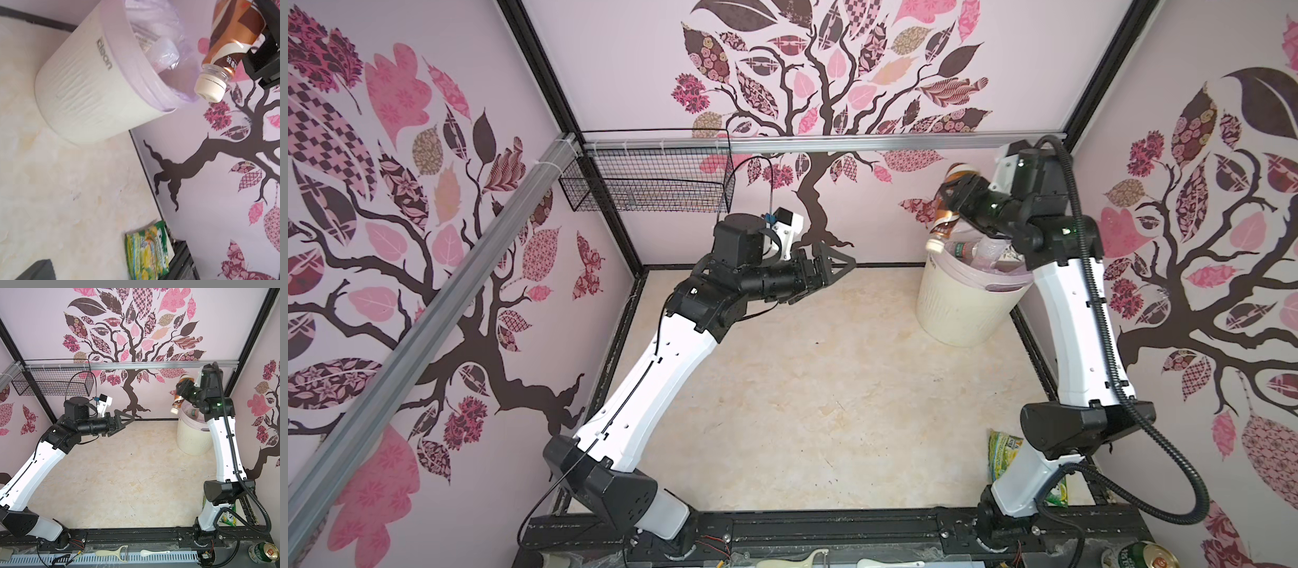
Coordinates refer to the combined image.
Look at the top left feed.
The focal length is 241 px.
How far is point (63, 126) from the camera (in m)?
0.530
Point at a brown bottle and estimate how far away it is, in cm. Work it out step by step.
Position in the image: (231, 17)
Edges: (214, 7), (264, 27)
Apparent size = sqrt((264 - 214)**2 + (27 - 7)**2) = 54 px
Real size ~ 6.2 cm
Distance = focal length * real size / apparent size = 241 * 6.2 / 54 = 27.7 cm
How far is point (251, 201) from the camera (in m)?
0.698
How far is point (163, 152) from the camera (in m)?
0.813
